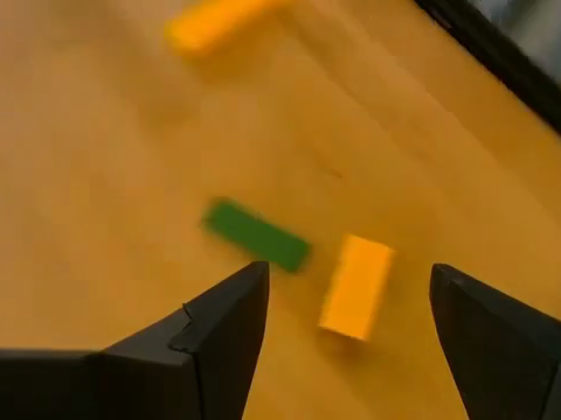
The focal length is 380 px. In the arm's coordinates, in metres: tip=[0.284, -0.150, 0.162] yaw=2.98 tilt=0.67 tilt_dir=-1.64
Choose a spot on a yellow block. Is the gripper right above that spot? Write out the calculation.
Yellow block: pixel (355, 286)
Where the gripper would land: (348, 311)
Error right in the picture ≈ 0.005 m
Error up in the picture ≈ 0.017 m
Picture right, in the arm's axes = (cos(yaw), sin(yaw)) = (cos(2.98), sin(2.98)) = (-0.987, 0.161)
Picture up, in the arm's axes = (-sin(yaw), cos(yaw)) = (-0.161, -0.987)
Move = error right × picture right + error up × picture up = 0.005 × (-0.987, 0.161) + 0.017 × (-0.161, -0.987) = (-0.008, -0.016) m
Goal = tip + move = (0.284, -0.150) + (-0.008, -0.016) = (0.276, -0.166) m
Length of the move = √((-0.008)² + (-0.016)²) = 0.018 m
Lined up (within 0.02 m)? 0.018 < 0.02, so yes
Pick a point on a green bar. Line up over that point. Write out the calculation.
Green bar: pixel (255, 235)
Where the gripper would land: (348, 311)
Error right in the picture ≈ -0.069 m
Error up in the picture ≈ 0.059 m
Picture right, in the arm's axes = (cos(yaw), sin(yaw)) = (cos(2.98), sin(2.98)) = (-0.987, 0.161)
Picture up, in the arm's axes = (-sin(yaw), cos(yaw)) = (-0.161, -0.987)
Move = error right × picture right + error up × picture up = -0.069 × (-0.987, 0.161) + 0.059 × (-0.161, -0.987) = (0.059, -0.069) m
Goal = tip + move = (0.284, -0.150) + (0.059, -0.069) = (0.343, -0.219) m
Length of the move = √(0.059² + (-0.069)²) = 0.091 m
Lined up already (within 0.02 m)? 0.091 ≥ 0.02, so no
